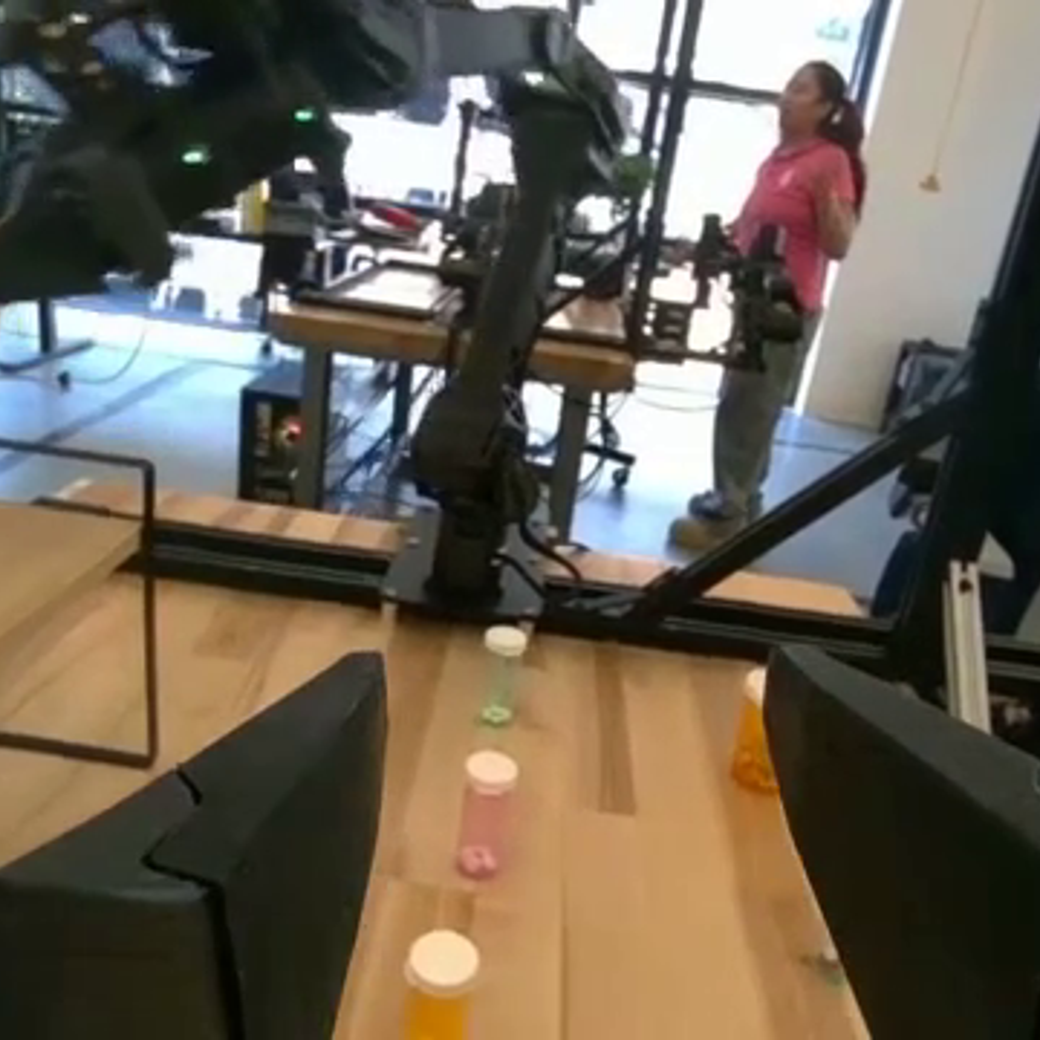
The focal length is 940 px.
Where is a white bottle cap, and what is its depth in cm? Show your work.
Pixel: (443, 954)
Edge pixels: (405, 964), (478, 964)
Size in pixels = 478 - 405 = 73 px
Actual size ≈ 2.7 cm
Depth = focal length × actual size / size in pixels = 940 × 2.7 / 73 = 34.8 cm
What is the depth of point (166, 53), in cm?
41.9
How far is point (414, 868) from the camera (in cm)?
48.2
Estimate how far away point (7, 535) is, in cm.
44.5
